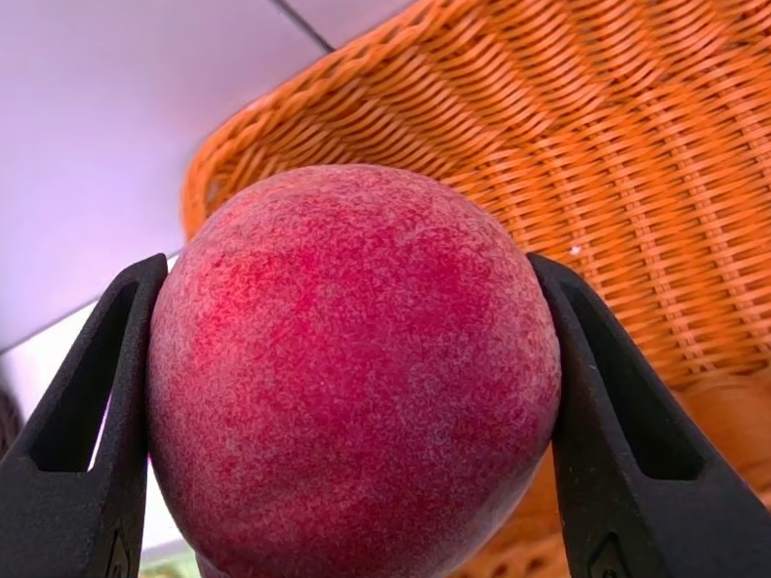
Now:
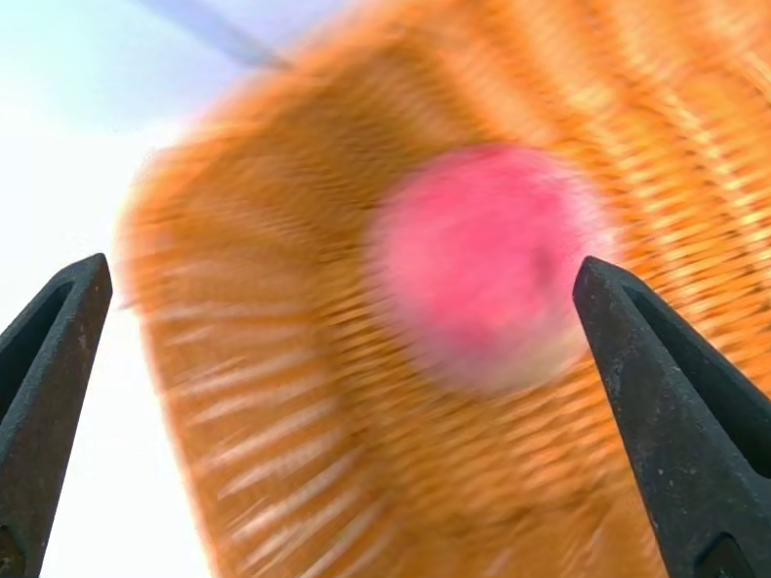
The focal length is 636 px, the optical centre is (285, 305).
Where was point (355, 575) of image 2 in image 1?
hidden
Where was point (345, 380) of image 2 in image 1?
hidden
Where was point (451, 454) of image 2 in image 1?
hidden
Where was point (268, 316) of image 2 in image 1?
hidden
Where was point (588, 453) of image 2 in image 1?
hidden
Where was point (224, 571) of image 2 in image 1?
hidden
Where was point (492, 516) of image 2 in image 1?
hidden
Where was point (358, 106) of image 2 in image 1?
[399, 91]
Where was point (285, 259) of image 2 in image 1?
hidden
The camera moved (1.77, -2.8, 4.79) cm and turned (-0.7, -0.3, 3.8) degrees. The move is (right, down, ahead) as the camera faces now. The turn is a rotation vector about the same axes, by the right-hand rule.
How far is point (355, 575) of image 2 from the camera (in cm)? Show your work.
In image 1: hidden, so can't triangulate
Estimated depth: about 21.8 cm
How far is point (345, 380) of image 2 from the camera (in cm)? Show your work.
In image 1: hidden, so can't triangulate
Estimated depth: about 25.0 cm
